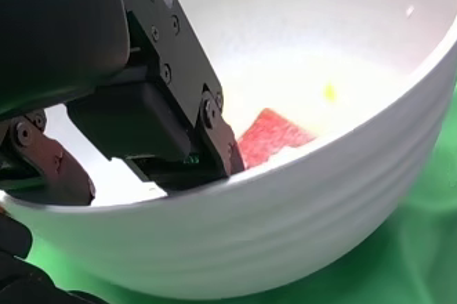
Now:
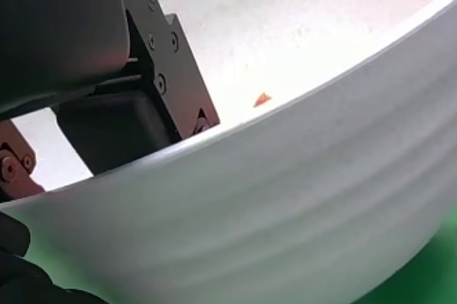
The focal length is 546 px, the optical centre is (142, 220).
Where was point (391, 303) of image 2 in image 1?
[343, 265]
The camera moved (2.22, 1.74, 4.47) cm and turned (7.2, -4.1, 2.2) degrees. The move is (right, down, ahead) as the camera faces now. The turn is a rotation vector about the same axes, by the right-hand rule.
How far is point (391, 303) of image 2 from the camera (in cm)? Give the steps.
Same point in image 1: (343, 265)
Lens distortion: small
With the camera's turn undone = (343, 265) rotated by (-7.2, 4.1, -2.2) degrees = (396, 329)
Parallax in y = 329 - 303 = 26 px
Pixels from centre = 329 - 220 = 109 px
Depth = (focal length × move down - pixels from centre × move ahead) / parallax = (546 × 1.74 - 109 × 4.47) / 26 = (950.04 - 487.23) / 26 = 462.81 / 26 = 17.8 cm
